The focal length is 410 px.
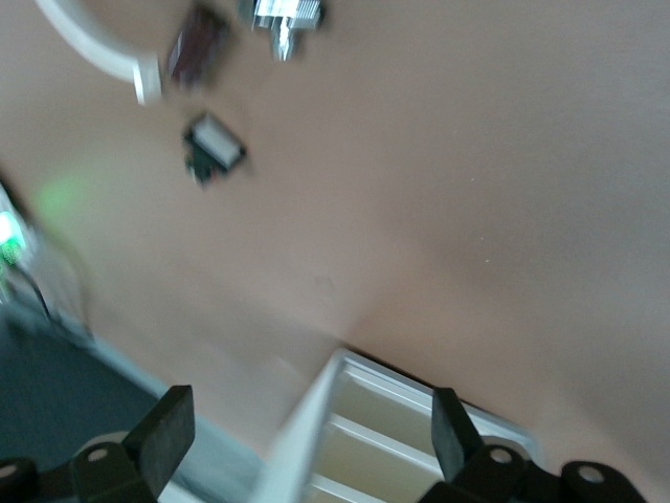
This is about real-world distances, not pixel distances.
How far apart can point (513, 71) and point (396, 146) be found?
9.7cm

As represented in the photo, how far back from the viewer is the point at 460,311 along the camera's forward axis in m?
0.421

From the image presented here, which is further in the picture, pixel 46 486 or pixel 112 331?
pixel 112 331

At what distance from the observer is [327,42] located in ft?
0.953

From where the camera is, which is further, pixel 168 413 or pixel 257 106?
pixel 257 106

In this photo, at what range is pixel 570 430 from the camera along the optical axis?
1.623ft

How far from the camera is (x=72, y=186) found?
47.7 cm

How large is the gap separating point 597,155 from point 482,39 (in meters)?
0.116

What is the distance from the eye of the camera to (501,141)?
0.299 meters

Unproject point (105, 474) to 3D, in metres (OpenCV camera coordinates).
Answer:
(-0.057, 0.054, 0.099)

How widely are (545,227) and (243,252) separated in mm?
307

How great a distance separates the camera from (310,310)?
49.4 cm

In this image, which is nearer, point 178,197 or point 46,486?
point 46,486

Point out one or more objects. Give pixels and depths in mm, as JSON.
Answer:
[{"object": "cabinet", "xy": [367, 440], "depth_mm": 457}, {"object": "black-and-white switch", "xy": [216, 147], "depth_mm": 352}]

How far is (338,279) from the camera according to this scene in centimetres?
44.4

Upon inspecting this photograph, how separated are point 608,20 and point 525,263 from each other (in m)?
0.191

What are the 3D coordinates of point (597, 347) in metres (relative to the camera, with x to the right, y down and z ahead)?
(0.255, 0.090, 0.397)

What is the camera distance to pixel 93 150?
428 millimetres
